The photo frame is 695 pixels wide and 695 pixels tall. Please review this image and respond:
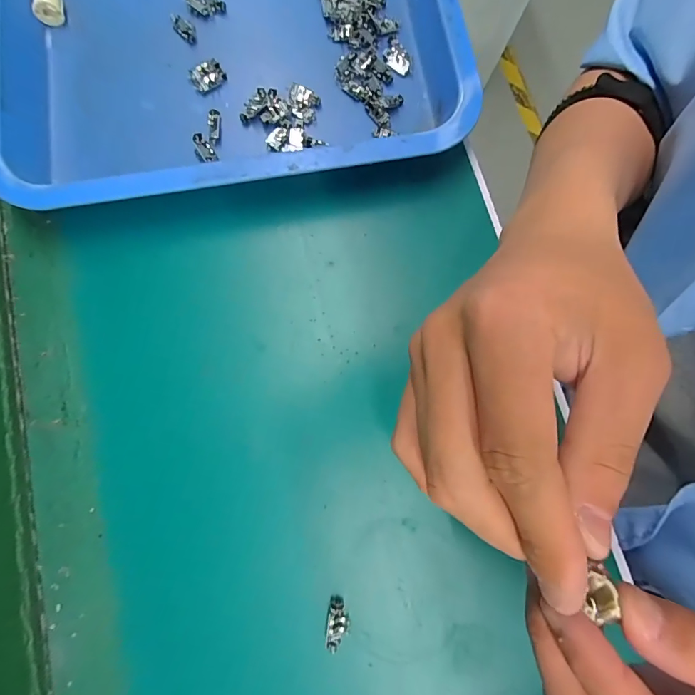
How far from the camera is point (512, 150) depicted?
140.3cm

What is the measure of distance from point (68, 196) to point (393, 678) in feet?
1.18

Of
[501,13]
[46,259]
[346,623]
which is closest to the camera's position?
[346,623]

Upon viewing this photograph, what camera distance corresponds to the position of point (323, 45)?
1.074ft

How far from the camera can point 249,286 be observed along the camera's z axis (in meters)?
0.34

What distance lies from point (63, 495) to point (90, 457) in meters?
0.03

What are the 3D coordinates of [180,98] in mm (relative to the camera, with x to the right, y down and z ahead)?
(-127, -192, 320)

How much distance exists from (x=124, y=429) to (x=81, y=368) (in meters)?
0.05

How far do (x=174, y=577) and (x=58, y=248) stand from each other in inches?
9.34

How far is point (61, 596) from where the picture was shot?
271 mm

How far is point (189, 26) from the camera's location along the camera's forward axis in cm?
32.4

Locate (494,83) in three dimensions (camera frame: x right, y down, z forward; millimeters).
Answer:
(448, -808, 1231)

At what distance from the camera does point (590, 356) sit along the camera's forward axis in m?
0.13

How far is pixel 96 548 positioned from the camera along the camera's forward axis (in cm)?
27.4

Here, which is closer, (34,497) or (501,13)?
(34,497)

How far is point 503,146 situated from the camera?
139.6 cm

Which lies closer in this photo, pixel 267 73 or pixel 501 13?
pixel 267 73

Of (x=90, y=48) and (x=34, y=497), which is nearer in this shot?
(x=34, y=497)

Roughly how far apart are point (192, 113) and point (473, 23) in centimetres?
109.6

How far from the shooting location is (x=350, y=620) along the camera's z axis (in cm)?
26.6

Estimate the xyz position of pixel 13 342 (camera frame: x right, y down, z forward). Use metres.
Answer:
(-0.228, -0.005, 0.300)

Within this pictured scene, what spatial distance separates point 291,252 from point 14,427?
22.0 cm

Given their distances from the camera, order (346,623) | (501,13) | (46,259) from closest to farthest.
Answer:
(346,623) → (46,259) → (501,13)
